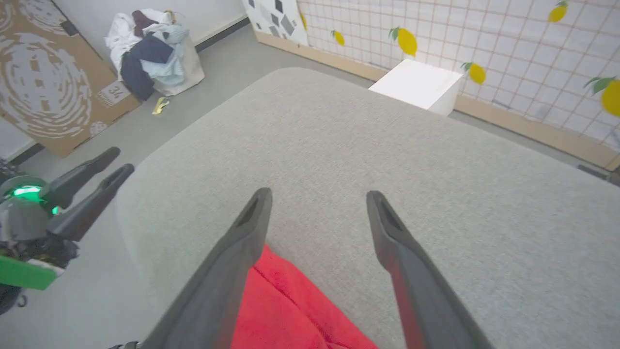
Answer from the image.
(1) Where along the depth axis is the surface at [91, 209], counting from the camera? Round it. Reply in plain English.
Solution: It's roughly 21 cm from the lens.
(2) Distance, the surface at [91, 209] to the surface at [60, 26]? Round it. Reply in plain English.
Solution: I'd say 184 cm.
(3) I'd like to know the distance between the surface at [239, 171] and the surface at [431, 76]. Round it. Reply in plain English.
Solution: Around 75 cm.
